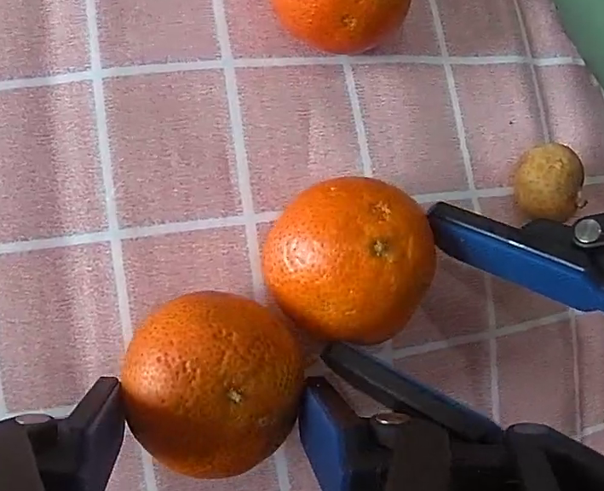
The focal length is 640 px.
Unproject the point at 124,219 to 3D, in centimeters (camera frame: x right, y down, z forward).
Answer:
(-4.9, -0.7, 17.3)

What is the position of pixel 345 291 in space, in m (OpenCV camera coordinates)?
(0.011, 0.011, 0.156)

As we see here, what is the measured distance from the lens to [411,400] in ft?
0.46

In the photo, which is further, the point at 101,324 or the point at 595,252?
the point at 101,324

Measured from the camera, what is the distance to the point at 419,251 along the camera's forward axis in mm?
162

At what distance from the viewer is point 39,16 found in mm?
168

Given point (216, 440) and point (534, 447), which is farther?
point (216, 440)

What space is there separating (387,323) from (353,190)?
0.04 metres

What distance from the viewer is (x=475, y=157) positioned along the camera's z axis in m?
0.21

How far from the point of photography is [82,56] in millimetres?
171

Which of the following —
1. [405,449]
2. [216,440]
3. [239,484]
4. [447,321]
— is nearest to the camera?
[405,449]

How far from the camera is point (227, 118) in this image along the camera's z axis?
0.18 meters

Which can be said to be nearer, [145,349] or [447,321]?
[145,349]

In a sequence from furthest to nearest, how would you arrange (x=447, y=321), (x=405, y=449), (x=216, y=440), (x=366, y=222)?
(x=447, y=321), (x=366, y=222), (x=216, y=440), (x=405, y=449)

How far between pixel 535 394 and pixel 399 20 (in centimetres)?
13.6

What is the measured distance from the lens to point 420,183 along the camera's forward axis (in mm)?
204

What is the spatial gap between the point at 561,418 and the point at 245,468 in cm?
13.6

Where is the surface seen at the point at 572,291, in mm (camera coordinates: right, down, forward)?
(68, 11, 148)

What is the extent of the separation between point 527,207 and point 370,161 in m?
0.06

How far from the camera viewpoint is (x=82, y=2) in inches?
6.78

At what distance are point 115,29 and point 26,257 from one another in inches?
2.84

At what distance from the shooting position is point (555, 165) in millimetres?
197

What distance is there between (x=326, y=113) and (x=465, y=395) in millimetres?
103
